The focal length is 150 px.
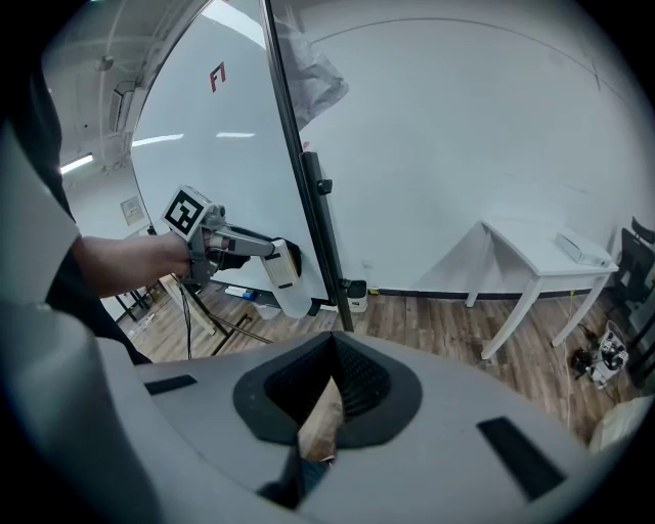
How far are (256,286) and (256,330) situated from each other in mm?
1247

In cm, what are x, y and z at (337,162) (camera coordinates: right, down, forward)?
(4.8, -67.6, 98.4)

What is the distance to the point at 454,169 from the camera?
2.434ft

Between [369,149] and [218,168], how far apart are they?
93.2 centimetres

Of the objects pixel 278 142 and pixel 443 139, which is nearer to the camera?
pixel 278 142

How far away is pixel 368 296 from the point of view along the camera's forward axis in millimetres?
1504

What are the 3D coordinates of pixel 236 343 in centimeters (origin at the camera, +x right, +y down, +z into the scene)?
(-89.8, 81.8, 124.5)

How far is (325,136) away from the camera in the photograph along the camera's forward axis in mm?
909

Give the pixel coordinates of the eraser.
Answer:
[278, 273]

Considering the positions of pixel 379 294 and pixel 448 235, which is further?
pixel 379 294

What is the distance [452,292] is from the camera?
1.17 m

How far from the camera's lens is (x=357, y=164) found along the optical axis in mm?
949

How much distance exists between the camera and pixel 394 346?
8.1 cm

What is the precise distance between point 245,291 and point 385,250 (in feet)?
3.45

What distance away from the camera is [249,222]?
1.090 ft

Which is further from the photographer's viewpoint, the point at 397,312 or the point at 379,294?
the point at 379,294

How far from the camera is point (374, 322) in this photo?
1235 millimetres

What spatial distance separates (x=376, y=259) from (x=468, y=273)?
0.81 m
